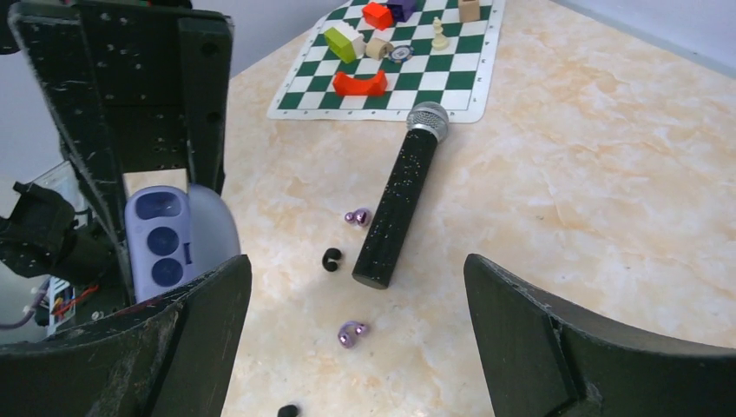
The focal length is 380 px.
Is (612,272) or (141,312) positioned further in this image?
(612,272)

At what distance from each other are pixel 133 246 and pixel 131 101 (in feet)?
0.247

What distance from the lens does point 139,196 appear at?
6.37 inches

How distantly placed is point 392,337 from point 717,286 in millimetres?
278

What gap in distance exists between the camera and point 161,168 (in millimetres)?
225

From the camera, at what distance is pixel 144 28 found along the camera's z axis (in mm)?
160

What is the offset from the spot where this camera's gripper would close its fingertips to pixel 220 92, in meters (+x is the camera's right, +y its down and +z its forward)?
(-0.067, -0.077, 0.030)

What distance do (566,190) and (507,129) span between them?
106 millimetres

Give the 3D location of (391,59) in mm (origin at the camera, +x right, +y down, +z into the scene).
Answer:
(35, -233, 576)

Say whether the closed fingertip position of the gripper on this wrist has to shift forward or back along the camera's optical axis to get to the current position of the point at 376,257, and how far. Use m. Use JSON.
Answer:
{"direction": "forward", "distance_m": 0.227}

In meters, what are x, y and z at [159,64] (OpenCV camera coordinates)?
(-0.098, -0.068, 0.174)

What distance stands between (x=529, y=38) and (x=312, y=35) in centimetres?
37.2

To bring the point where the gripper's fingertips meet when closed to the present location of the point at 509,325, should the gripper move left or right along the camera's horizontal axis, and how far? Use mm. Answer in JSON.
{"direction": "right", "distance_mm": 43}

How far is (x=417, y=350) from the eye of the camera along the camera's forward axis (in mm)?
351

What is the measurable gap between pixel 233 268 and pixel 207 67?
0.325 feet

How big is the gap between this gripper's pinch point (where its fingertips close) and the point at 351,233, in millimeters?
290

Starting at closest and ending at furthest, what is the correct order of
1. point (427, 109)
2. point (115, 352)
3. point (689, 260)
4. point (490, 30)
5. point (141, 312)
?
point (115, 352)
point (141, 312)
point (689, 260)
point (427, 109)
point (490, 30)

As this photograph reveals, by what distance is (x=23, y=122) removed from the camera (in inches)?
24.70

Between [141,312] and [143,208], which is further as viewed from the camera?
[143,208]

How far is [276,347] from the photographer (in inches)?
15.43

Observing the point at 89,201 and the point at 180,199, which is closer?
the point at 180,199

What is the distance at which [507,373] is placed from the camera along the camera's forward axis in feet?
0.345

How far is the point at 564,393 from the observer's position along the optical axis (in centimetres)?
7.6

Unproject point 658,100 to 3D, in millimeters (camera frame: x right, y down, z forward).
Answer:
(323, -123, 413)

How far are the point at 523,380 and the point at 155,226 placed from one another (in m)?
0.149

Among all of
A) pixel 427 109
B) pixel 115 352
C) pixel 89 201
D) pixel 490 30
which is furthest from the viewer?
pixel 490 30

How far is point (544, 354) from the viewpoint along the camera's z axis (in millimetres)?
84
